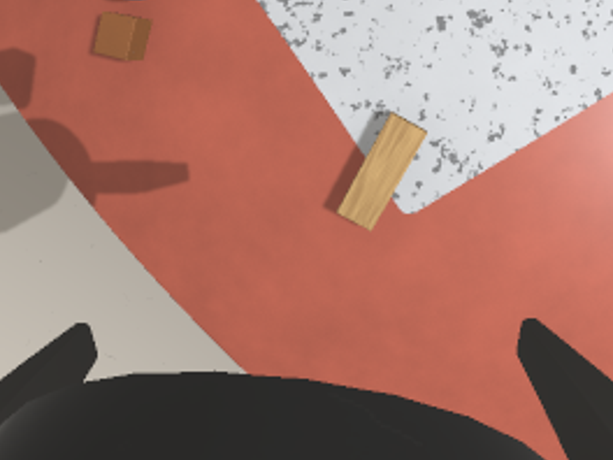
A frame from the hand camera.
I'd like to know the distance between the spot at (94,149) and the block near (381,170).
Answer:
23.0 cm
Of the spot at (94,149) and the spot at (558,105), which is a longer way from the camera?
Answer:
the spot at (94,149)
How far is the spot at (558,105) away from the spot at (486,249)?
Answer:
11.2 cm
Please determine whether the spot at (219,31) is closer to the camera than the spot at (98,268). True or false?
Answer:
true
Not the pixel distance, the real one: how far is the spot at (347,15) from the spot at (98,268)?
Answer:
41.9 cm
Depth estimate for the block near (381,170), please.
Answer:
29.9 cm
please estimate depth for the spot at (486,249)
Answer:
31.6 cm
